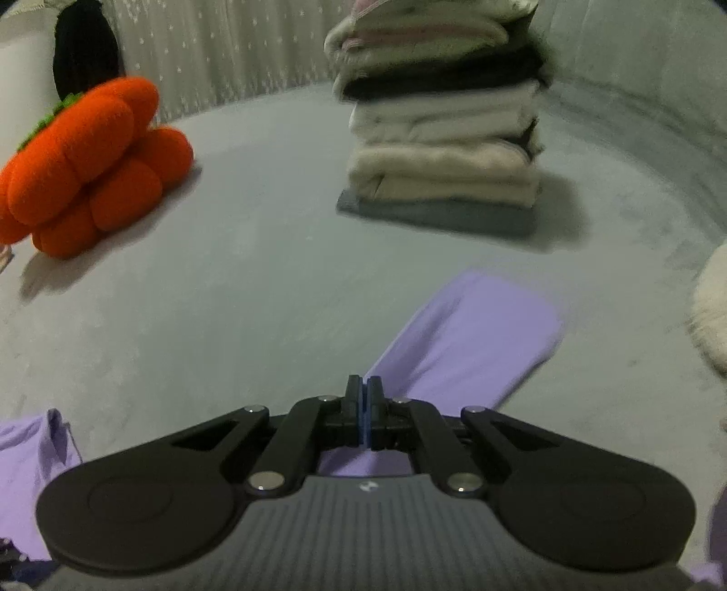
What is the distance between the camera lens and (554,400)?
17.7 centimetres

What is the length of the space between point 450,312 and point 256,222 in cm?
24.3

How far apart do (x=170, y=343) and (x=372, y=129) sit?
0.27 m

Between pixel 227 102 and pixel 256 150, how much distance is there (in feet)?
5.74

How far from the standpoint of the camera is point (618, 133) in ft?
1.42

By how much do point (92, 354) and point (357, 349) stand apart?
25.2cm

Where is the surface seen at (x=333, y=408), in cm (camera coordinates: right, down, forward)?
(-1.0, 3.1, 9.6)

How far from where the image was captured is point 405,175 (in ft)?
0.98

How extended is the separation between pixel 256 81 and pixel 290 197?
1.97m

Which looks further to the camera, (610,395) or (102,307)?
(102,307)

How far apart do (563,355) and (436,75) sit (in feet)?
0.79

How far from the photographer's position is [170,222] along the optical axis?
39.8 centimetres

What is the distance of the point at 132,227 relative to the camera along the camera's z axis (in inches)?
16.25

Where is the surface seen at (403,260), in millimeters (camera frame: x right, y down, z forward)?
(32, -37, 285)

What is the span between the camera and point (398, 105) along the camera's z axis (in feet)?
0.87

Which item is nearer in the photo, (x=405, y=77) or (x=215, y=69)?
(x=405, y=77)

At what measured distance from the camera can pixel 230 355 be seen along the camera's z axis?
0.23 m

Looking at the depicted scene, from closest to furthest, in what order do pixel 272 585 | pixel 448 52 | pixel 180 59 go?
1. pixel 272 585
2. pixel 448 52
3. pixel 180 59

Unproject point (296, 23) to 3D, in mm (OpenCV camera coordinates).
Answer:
(-439, -1748, 1536)

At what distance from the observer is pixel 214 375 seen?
21.7 cm

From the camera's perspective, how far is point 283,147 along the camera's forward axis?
21.90 inches

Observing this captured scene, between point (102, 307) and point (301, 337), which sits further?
point (102, 307)

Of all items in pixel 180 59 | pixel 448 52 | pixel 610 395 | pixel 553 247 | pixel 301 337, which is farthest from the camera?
pixel 180 59
